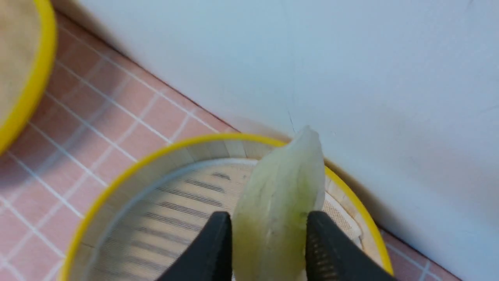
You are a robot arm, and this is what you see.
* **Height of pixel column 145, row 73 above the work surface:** 0.0 centimetres
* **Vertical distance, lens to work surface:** 36.1 centimetres
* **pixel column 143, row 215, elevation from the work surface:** 3.3 centimetres
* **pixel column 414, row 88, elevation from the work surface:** 18.9 centimetres
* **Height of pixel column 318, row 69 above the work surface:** 16.4 centimetres
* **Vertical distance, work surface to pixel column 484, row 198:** 12.6 centimetres
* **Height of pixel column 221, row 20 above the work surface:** 16.0 centimetres
